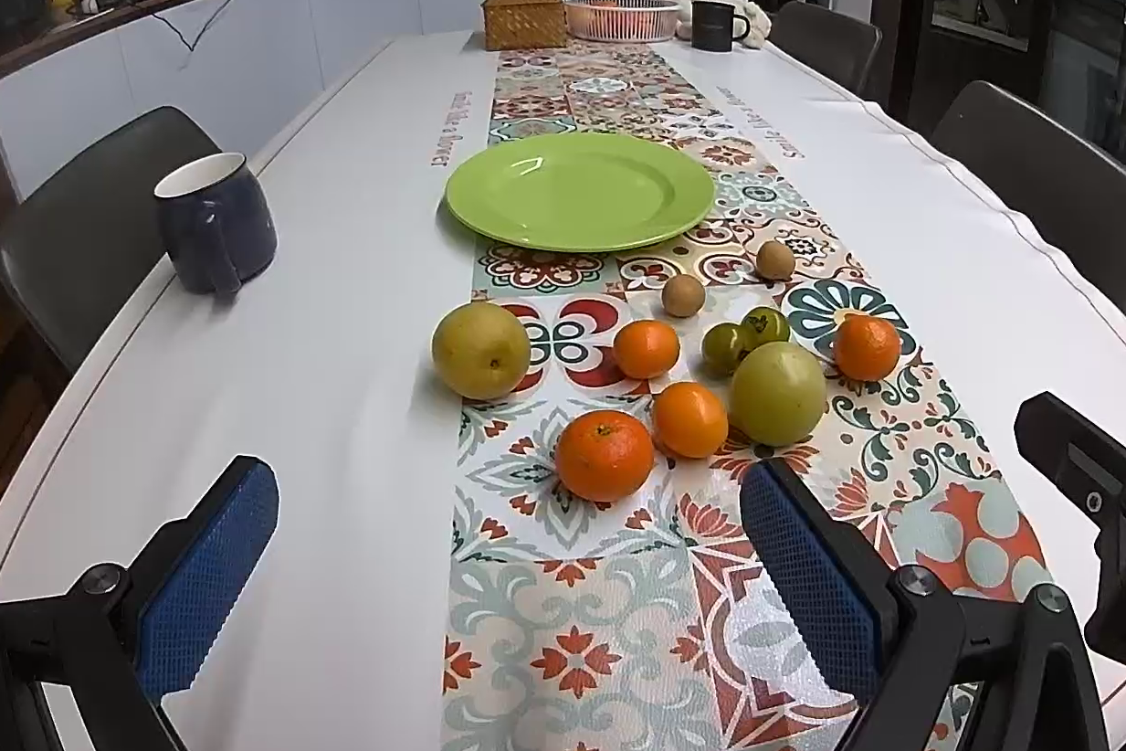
Q: A person stands in front of the camera, facing it. Which of their hands, right or left, is nearer to the dark blue mug at 213,211?
A) right B) left
A: A) right
Q: With view-space z negative in front of the camera, would the large orange at 604,449 or the dark blue mug at 213,211 have a z of greater magnitude? Select the dark blue mug at 213,211 or the large orange at 604,449.
A) the large orange B) the dark blue mug
A: B) the dark blue mug
Q: With zero at the image's left edge, would a horizontal ruler reading at the dark blue mug at 213,211 exceed one at the black mug at 710,16?
A) no B) yes
A: A) no
Q: If the arm drove the camera straight at either of the dark blue mug at 213,211 or the black mug at 710,16 at the same speed, which would leave more time to stop before impact?
A) the black mug B) the dark blue mug
A: A) the black mug
Q: Which would hide a larger part of the camera image when carried close to the lens, the large orange at 604,449 or the dark blue mug at 213,211?
A) the dark blue mug B) the large orange
A: A) the dark blue mug
Q: If this photo were rotated 180 degrees, which would then sit nearer the top edge, the large orange at 604,449 or the black mug at 710,16?
A) the large orange B) the black mug
A: A) the large orange
